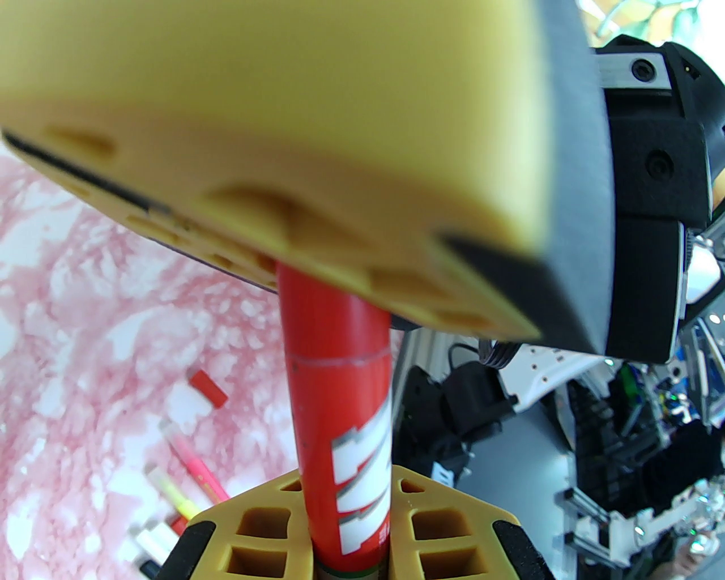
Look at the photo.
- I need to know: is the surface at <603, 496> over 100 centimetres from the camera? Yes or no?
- yes
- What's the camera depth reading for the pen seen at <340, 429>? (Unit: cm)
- Seen from the camera, the pen seen at <340, 429> lies at a depth of 4.8 centimetres.
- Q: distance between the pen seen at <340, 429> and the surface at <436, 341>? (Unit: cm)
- Going straight from the pen seen at <340, 429> to the surface at <436, 341> covers 60.2 centimetres.
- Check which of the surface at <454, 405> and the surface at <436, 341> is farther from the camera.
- Of the surface at <454, 405> and the surface at <436, 341>, the one with the larger depth is the surface at <436, 341>.
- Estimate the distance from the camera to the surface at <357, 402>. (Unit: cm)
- From the viewpoint of this photo, the surface at <357, 402> is 4.8 centimetres away.
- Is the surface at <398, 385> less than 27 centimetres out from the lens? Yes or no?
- no
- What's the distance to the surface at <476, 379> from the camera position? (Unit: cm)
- The range from the camera to the surface at <476, 379> is 38.8 centimetres.
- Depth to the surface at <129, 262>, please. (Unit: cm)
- The range from the camera to the surface at <129, 262> is 34.2 centimetres.
